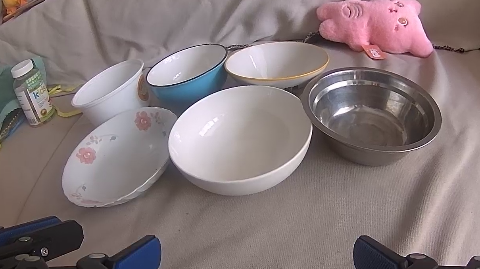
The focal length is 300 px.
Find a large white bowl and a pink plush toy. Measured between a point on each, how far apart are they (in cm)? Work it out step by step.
Large white bowl: at (240, 140), depth ≈ 38.7 cm
Pink plush toy: at (373, 25), depth ≈ 51.1 cm
Offset in the image plane ≈ 35.3 cm
Depth offset = 51.1 − 38.7 = 12.4 cm
Total distance = √(offset in the image plane² + depth offset²) = √(35.3² + 12.4²) = 37.4 cm
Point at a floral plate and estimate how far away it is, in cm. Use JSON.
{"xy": [117, 156], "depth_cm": 41.2}
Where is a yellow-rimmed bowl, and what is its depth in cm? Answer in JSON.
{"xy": [276, 63], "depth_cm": 46.6}
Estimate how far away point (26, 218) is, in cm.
38.0
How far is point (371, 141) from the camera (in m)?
0.36
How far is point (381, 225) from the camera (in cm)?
28.1
